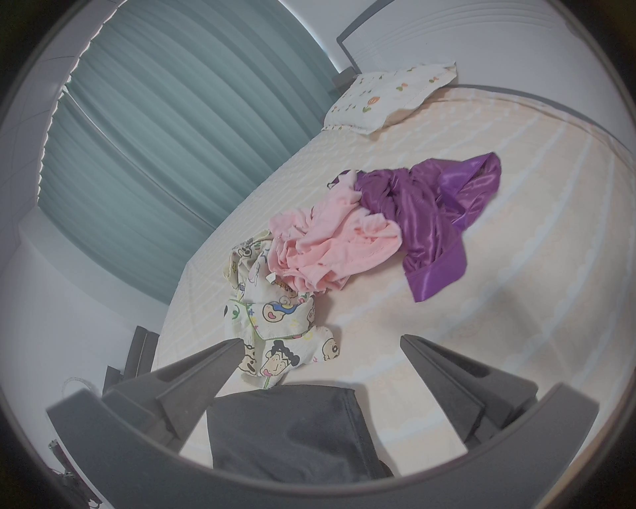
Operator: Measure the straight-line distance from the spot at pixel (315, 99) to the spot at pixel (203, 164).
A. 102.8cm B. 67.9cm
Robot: A. 102.8cm
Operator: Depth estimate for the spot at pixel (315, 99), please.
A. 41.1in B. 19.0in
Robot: A. 41.1in
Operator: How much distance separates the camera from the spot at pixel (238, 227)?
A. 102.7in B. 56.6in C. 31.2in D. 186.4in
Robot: C. 31.2in
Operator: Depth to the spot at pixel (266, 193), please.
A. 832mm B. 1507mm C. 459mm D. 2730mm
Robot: A. 832mm
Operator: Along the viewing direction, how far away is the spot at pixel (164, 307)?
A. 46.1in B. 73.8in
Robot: B. 73.8in
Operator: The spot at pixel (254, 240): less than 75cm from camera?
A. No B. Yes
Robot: B. Yes
